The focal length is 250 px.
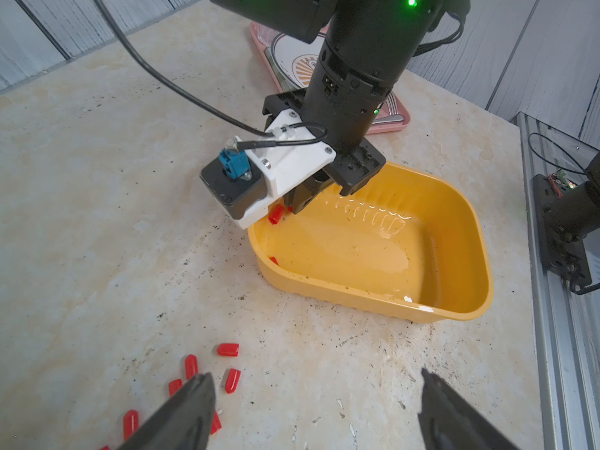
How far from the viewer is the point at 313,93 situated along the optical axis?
17.5cm

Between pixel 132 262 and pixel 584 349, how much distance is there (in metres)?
0.525

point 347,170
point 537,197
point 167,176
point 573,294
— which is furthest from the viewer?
point 537,197

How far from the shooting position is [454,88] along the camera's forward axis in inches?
23.79

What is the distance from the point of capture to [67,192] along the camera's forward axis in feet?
0.878

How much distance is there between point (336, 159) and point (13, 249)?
29.3 centimetres

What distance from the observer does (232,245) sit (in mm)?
272

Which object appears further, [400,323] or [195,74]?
[195,74]

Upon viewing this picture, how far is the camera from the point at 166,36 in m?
0.439

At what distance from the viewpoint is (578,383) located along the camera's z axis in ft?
0.877

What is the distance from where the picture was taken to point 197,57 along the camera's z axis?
0.430 meters

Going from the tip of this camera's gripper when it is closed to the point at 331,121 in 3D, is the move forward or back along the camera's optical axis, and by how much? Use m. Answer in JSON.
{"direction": "forward", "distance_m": 0.084}

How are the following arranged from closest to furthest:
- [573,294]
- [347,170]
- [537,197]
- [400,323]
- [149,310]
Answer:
[347,170] → [149,310] → [400,323] → [573,294] → [537,197]

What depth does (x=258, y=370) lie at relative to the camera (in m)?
0.217

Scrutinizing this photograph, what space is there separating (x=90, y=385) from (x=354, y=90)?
0.902 feet

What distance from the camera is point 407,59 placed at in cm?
14.8

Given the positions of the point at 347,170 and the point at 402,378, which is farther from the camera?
the point at 402,378

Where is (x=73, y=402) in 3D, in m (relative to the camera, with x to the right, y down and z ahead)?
(-0.167, 0.123, 0.185)

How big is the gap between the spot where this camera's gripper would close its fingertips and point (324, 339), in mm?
158

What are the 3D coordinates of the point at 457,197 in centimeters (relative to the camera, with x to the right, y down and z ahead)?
(18.3, -2.9, 28.7)

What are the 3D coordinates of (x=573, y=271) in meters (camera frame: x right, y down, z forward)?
(0.389, 0.061, 0.341)

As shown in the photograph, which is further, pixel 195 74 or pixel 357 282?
pixel 195 74

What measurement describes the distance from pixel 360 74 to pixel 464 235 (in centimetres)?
21.5

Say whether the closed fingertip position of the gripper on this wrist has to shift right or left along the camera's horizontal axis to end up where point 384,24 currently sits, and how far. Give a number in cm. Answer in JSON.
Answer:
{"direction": "right", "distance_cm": 4.0}

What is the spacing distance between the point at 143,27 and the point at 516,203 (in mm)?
687

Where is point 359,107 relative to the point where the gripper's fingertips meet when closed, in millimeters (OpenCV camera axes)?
(36, -126, 73)

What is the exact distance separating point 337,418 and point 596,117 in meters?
0.789
